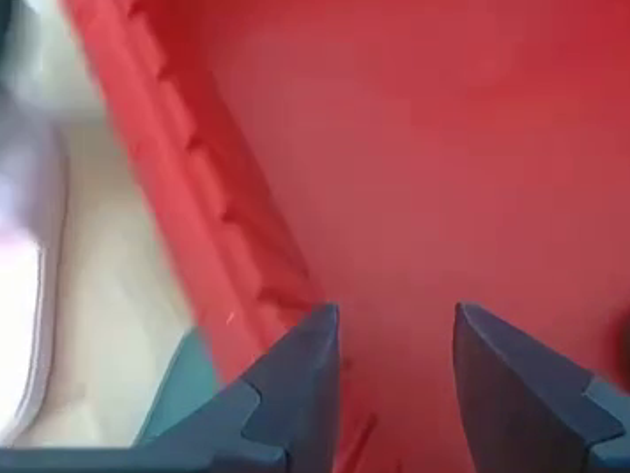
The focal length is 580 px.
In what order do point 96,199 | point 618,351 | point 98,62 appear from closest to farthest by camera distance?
point 98,62 < point 618,351 < point 96,199

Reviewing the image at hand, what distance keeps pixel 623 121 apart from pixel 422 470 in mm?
271

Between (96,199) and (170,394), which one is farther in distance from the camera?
(96,199)

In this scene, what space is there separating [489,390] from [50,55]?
1.533 ft

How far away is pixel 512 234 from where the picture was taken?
0.377 m

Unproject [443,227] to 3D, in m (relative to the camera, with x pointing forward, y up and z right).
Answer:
(0.384, 0.006, 0.087)

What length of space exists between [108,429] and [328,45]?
30.6cm

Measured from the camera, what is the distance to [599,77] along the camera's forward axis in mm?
393

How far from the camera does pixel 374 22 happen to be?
422mm

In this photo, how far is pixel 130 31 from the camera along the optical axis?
0.739 ft

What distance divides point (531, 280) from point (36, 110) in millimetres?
377

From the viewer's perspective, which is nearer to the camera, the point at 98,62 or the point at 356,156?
the point at 98,62

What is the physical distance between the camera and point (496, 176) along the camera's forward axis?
1.270 feet

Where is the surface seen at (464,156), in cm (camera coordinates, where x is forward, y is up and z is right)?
(39.3, 5.5, 10.4)

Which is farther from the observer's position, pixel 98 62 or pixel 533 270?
pixel 533 270

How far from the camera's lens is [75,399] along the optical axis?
39.2 cm

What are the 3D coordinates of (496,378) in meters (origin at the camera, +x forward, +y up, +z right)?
(0.082, -0.020, 0.026)

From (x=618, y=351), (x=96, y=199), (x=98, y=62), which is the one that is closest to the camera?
(x=98, y=62)

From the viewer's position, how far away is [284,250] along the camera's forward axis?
1.015 ft

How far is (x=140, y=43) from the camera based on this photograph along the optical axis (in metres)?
0.226

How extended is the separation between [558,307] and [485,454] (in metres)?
0.305

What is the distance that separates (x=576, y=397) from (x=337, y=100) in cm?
36.5

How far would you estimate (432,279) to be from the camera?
0.377 metres
